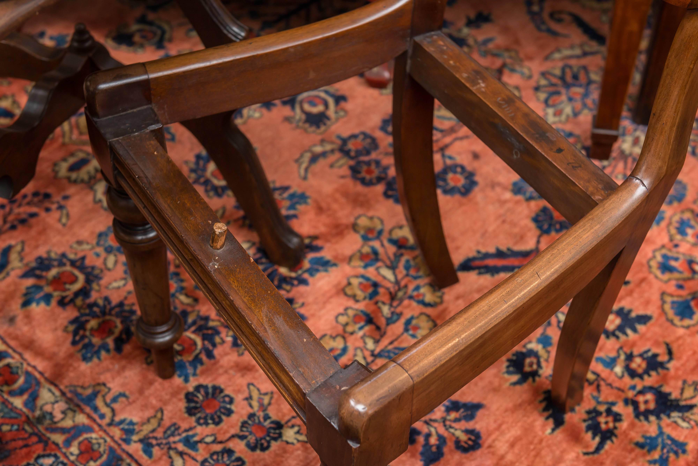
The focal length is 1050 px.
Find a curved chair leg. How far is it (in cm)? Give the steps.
Pixel: (418, 171)
Edge pixels: (401, 56), (439, 286)
Size in the image = √((439 - 401)² + (286 - 56)²) = 233 px
True size ≈ 31.0 cm
Distance = focal length · true size / size in the image = 1050 · 31.0 / 233 = 139.7 cm
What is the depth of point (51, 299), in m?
1.479
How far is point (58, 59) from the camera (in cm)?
149.9
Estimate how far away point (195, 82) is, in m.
1.133
